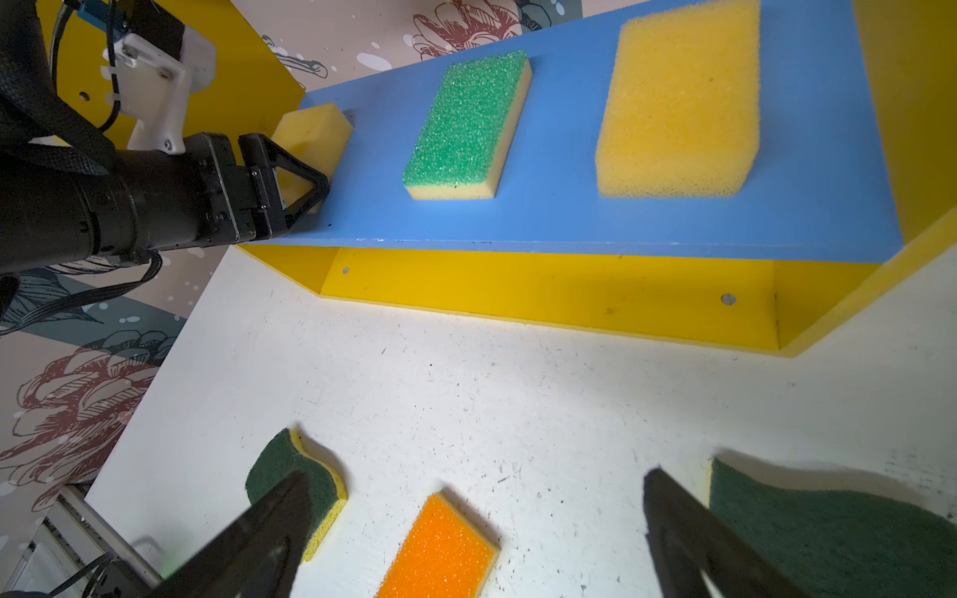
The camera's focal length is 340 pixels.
the orange-topped sponge at column 446, row 557 relative to gripper (centimetres; count left and up and forward as positive): [2.2, -20.3, 8.6]
side offset the coarse green-topped sponge at column 456, row 163 (centimetres; use signs: + is left): 1.1
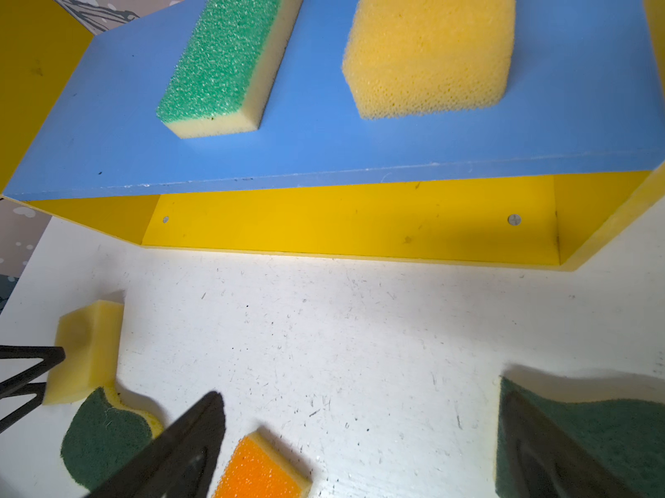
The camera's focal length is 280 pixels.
the yellow sponge at column 427, row 61 relative to gripper (centimetres; positive means left and up and forward): [-2.8, 9.8, 7.2]
side offset the blue board at column 579, row 116 (centimetres; use signs: + is left): -8.6
